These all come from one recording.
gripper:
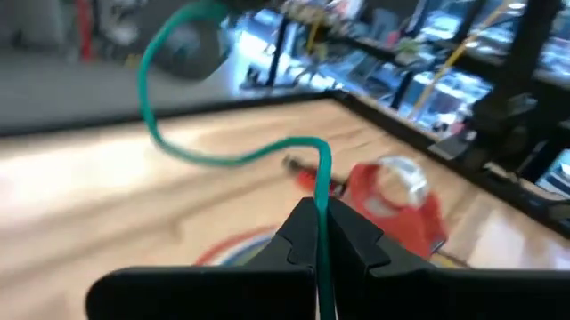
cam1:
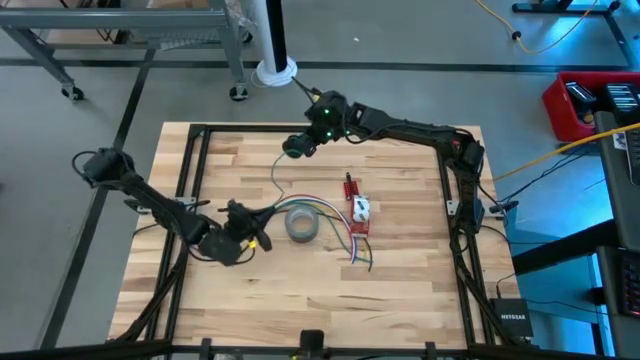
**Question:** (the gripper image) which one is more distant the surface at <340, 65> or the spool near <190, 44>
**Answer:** surface at <340, 65>

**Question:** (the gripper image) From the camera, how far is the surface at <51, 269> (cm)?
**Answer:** 23.0

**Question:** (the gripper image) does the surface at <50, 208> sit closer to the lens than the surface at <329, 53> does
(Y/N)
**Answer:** Y

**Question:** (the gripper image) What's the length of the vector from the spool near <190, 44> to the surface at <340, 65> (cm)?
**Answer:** 343.6

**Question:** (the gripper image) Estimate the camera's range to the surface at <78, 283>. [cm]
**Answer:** 22.8

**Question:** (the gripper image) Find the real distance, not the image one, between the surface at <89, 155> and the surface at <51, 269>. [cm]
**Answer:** 16.0

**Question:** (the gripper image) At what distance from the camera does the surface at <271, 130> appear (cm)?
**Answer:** 53.5

